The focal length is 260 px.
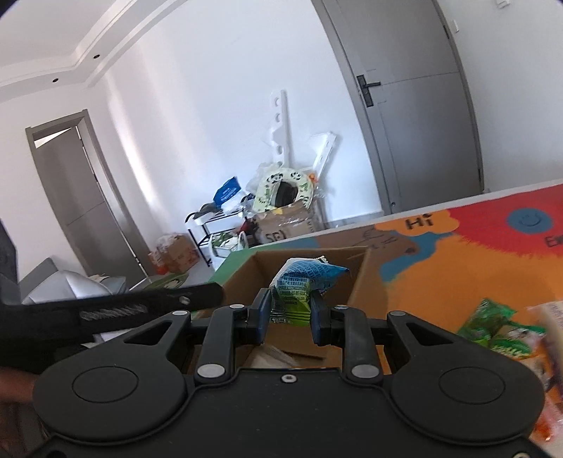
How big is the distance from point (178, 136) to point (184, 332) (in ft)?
7.830

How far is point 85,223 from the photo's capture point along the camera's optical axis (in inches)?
81.77

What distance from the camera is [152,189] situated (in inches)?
95.63

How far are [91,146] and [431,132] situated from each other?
3.143m

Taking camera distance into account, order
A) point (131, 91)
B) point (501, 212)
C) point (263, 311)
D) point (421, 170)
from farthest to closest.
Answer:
point (131, 91), point (421, 170), point (501, 212), point (263, 311)

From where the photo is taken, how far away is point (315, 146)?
182.9 cm

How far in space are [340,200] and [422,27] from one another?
1.519m

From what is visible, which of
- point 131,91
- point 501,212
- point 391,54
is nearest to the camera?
point 501,212

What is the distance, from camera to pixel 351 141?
5.850 ft

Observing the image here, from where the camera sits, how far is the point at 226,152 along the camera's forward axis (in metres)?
2.055

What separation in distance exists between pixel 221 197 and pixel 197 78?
1.037 metres

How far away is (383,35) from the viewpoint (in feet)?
4.431

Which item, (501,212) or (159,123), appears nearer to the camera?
(501,212)

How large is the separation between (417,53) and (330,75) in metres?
0.670

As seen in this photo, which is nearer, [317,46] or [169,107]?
[317,46]

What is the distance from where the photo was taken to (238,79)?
173.9 centimetres

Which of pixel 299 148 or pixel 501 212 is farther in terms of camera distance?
pixel 299 148

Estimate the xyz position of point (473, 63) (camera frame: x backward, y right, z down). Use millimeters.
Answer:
(-1088, 1168, -1071)

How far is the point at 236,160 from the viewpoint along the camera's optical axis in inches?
81.17

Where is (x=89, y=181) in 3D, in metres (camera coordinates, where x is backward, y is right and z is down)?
(-2.140, -2.102, -0.538)

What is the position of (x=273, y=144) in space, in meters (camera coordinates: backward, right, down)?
(-1.827, -0.114, -0.633)

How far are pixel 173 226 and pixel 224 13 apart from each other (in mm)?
2114

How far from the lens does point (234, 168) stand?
6.898 ft
